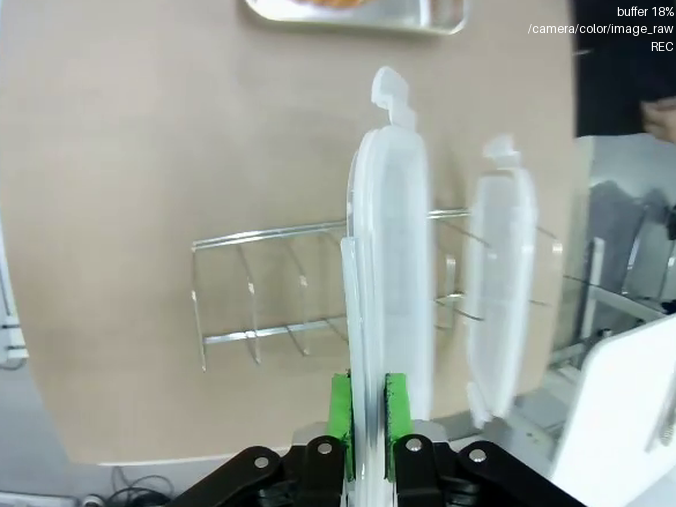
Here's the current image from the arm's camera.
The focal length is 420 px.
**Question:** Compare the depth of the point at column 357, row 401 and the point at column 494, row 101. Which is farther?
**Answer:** The point at column 494, row 101, by depth.

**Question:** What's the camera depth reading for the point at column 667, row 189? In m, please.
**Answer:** Depth: 1.774 metres.

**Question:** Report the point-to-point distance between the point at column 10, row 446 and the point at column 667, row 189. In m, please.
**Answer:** I get 3.259 metres.

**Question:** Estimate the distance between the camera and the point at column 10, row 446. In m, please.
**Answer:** Roughly 1.067 metres.

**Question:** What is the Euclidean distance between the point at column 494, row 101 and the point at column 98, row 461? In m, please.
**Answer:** It's about 0.549 metres.

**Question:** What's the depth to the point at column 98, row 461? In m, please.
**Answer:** Close to 0.344 metres.

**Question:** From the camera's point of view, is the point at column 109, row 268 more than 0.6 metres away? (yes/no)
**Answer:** no

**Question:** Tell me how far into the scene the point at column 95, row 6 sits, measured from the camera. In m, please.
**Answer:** That's 0.265 metres.

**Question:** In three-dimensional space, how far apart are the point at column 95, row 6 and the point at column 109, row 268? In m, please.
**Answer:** Straight line: 0.227 metres.

